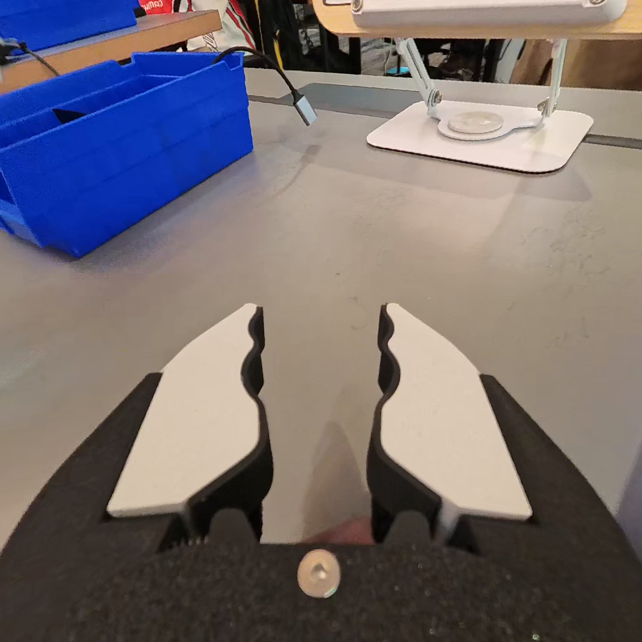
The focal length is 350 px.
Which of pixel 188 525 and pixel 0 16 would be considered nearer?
pixel 188 525

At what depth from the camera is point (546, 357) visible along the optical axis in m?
0.20

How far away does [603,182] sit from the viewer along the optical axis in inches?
12.72

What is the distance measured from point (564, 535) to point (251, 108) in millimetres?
705

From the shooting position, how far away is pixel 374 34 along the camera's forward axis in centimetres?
34.9

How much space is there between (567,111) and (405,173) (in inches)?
9.20

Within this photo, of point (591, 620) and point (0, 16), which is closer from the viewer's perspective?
point (591, 620)

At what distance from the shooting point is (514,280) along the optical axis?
0.25m

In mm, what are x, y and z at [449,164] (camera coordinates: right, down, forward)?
(140, -168, 382)

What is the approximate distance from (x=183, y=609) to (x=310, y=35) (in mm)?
3988

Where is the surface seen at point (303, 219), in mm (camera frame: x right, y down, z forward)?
(-16, -99, 344)

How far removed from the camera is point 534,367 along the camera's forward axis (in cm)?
19.9

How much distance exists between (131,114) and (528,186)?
376 mm

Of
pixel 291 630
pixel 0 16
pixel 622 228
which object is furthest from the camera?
pixel 0 16

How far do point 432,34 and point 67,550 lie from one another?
41.6 centimetres

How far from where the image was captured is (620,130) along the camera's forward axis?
0.39 m

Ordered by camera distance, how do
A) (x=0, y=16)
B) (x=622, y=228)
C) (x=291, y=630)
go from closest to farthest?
(x=291, y=630) < (x=622, y=228) < (x=0, y=16)

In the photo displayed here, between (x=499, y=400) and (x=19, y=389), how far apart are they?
0.956 feet

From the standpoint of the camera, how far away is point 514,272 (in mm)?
255

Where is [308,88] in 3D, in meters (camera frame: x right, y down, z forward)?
(-0.022, -0.424, 0.652)

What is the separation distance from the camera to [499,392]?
0.09 meters

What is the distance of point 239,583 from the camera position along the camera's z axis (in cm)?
4.7
